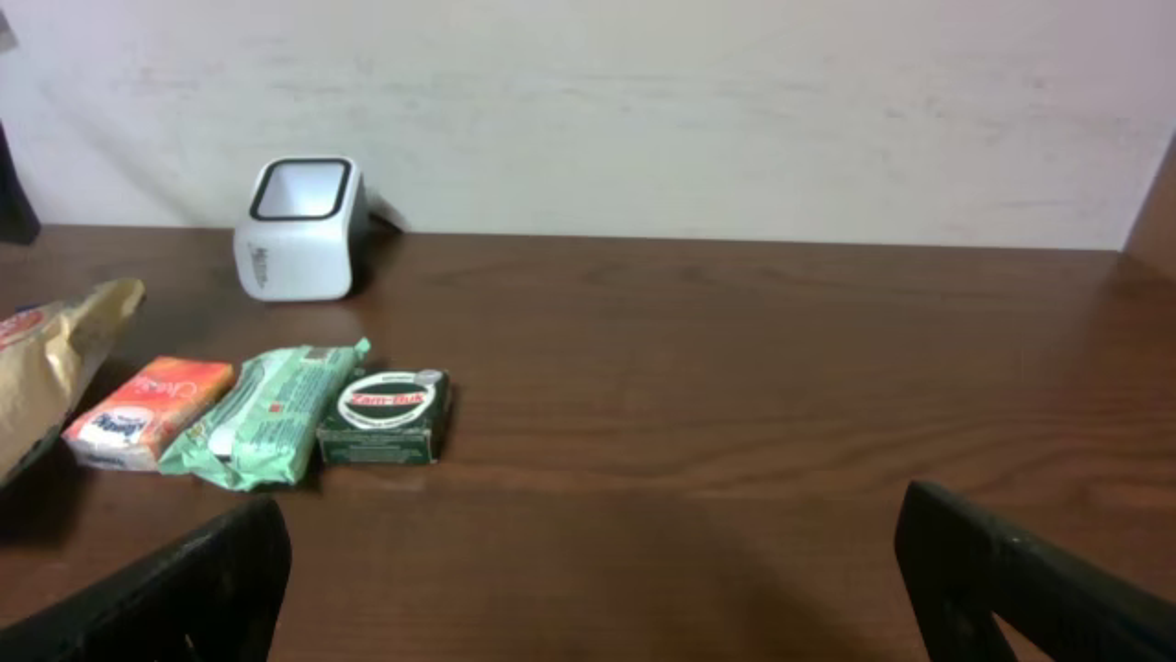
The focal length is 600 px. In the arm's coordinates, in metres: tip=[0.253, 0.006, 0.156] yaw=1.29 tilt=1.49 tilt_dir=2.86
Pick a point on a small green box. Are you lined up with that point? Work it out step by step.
Small green box: at (381, 425)
Spot straight below the gripper: below the picture
Offset right in the picture ~ -0.109 m
Offset up in the picture ~ 0.191 m
Picture right, in the arm's axes = (cos(yaw), sin(yaw)) = (cos(1.29), sin(1.29)) = (0.277, 0.961)
Picture up, in the arm's axes = (-sin(yaw), cos(yaw)) = (-0.961, 0.277)
Move = offset right * picture right + offset up * picture up = -0.109 * (0.277, 0.961) + 0.191 * (-0.961, 0.277) = (-0.214, -0.052) m
Target = tip + move = (0.253, 0.006) + (-0.214, -0.052) = (0.039, -0.046) m
Length of the move = sqrt((-0.214)**2 + (-0.052)**2) = 0.220 m
Lined up (within 0.02 m)? 0.220 >= 0.02, so no
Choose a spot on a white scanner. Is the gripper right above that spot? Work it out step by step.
White scanner: at (300, 232)
Spot straight below the gripper: below the picture
Offset right in the picture ~ -0.220 m
Offset up in the picture ~ 0.374 m
Picture right, in the arm's axes = (cos(yaw), sin(yaw)) = (cos(1.29), sin(1.29)) = (0.277, 0.961)
Picture up, in the arm's axes = (-sin(yaw), cos(yaw)) = (-0.961, 0.277)
Move = offset right * picture right + offset up * picture up = -0.220 * (0.277, 0.961) + 0.374 * (-0.961, 0.277) = (-0.420, -0.108) m
Target = tip + move = (0.253, 0.006) + (-0.420, -0.108) = (-0.167, -0.102) m
Length of the move = sqrt((-0.420)**2 + (-0.108)**2) = 0.434 m
Lined up (within 0.02 m)? 0.434 >= 0.02, so no
